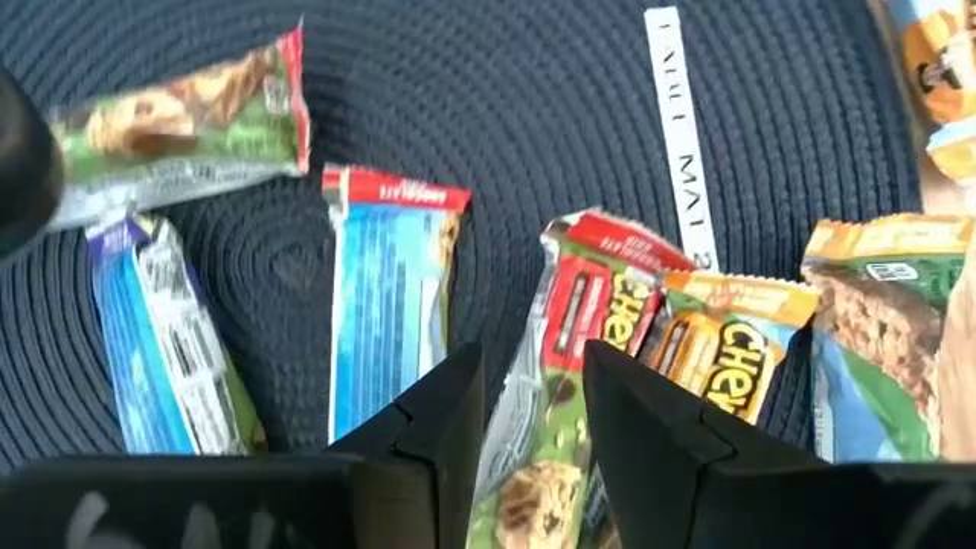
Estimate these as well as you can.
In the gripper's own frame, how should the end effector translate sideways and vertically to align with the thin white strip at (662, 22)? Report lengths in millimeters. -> Right by 43mm, up by 79mm.
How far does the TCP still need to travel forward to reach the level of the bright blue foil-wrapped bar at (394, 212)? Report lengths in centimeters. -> Around 4.1cm.
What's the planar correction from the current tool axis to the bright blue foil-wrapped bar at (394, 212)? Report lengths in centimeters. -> Left by 3.8cm, up by 2.6cm.
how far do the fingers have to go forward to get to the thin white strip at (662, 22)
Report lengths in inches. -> Around 2.9in.
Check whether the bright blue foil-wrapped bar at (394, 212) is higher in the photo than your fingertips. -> Yes.
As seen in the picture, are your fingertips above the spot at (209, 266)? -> No.
